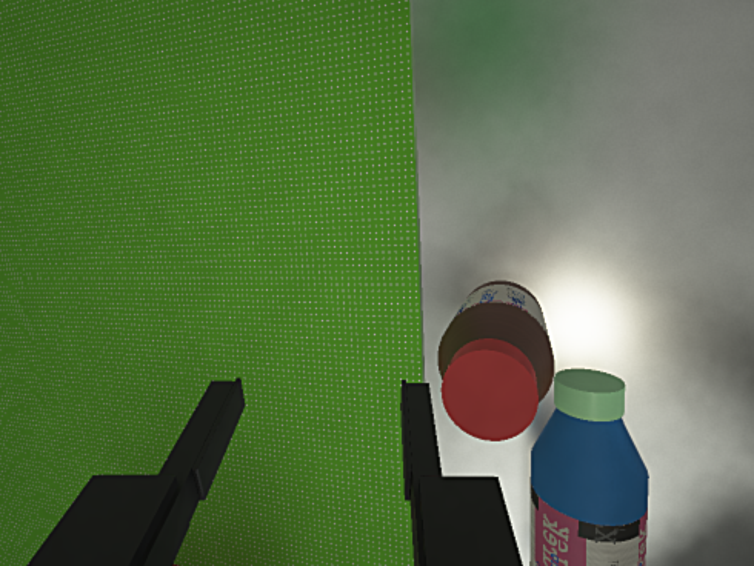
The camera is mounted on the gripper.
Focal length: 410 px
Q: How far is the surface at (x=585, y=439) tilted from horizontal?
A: 28°.
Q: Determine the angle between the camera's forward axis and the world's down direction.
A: 21°.
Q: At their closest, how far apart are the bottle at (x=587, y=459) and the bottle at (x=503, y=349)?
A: 11 millimeters.
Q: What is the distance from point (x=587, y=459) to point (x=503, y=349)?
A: 89 millimeters.
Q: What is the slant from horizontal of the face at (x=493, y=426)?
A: 0°.
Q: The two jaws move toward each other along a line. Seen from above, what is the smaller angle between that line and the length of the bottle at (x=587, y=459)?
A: 87°.
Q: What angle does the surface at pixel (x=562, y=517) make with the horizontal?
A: 30°.
